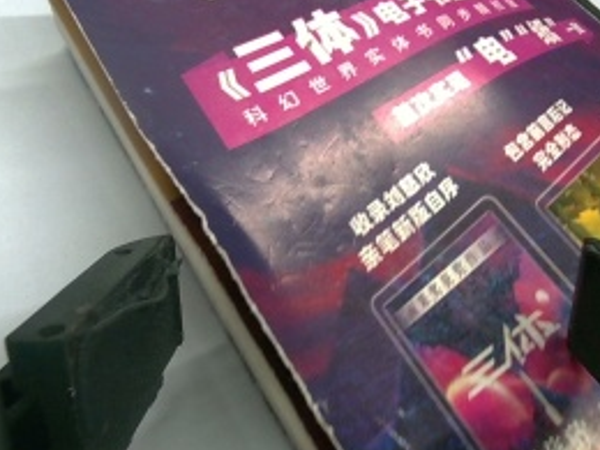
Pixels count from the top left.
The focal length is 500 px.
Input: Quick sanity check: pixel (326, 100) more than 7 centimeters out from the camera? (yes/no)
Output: Yes
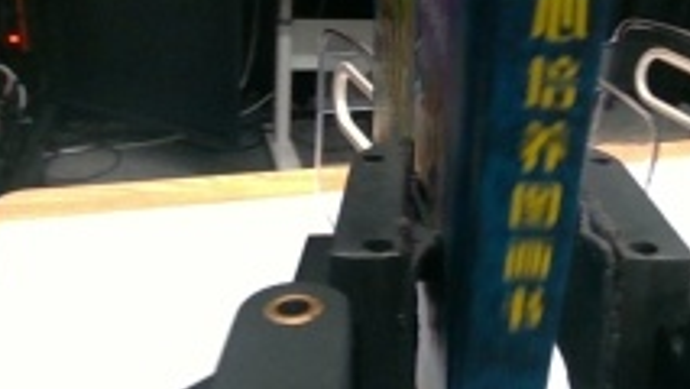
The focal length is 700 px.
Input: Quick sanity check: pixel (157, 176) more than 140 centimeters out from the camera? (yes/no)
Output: Yes
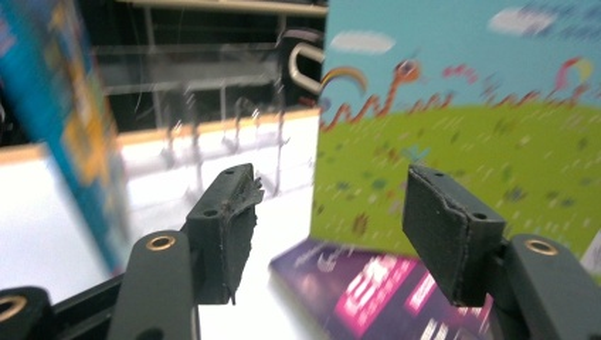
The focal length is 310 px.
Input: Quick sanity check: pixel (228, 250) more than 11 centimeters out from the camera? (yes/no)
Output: No
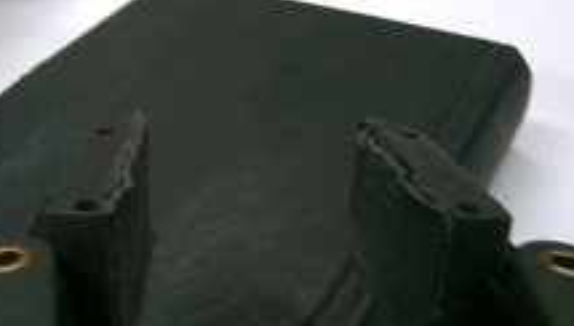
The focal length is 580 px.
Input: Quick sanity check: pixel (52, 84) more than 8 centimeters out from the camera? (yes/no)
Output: Yes
